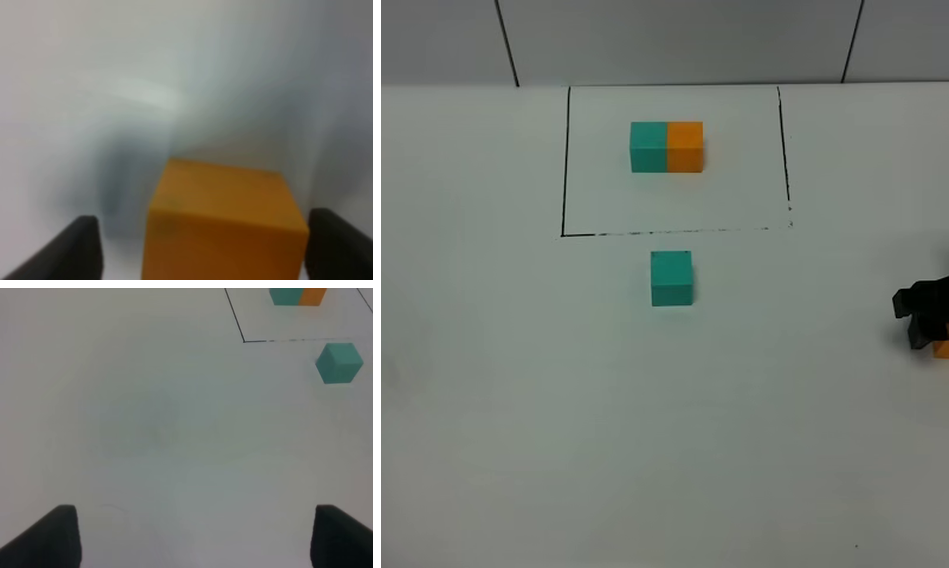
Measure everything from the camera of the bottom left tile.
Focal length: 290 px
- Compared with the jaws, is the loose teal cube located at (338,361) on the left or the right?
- right
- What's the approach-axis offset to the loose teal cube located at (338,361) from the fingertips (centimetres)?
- Roughly 33.8cm.
